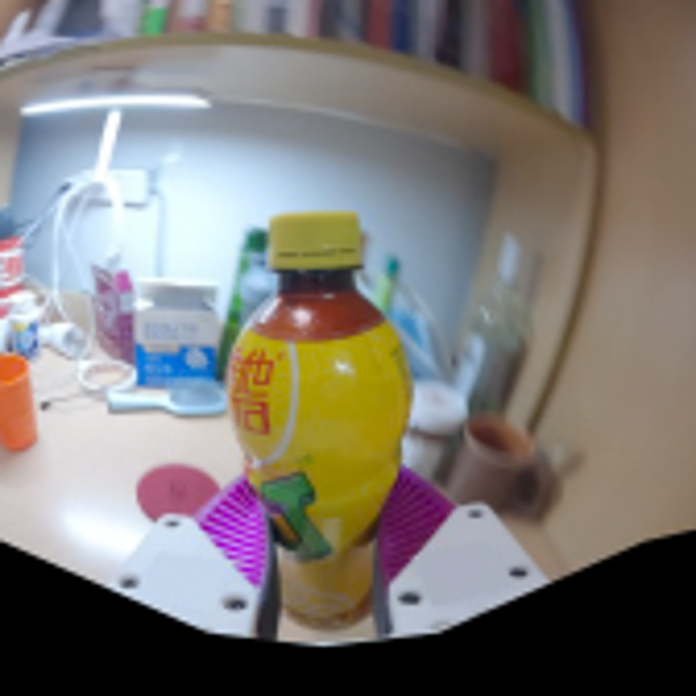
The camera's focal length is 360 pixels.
Can the camera see the blue-and-white carton right now? Write 1 for yes and 0 for no.
Answer: 1
Where in the image can you see the desk? If something is missing from the image, reply 'NOT_FOUND'.
Answer: (89, 478)
Locate a lamp with one point. If something is missing from the image, reply 'NOT_FOUND'.
Answer: (113, 130)
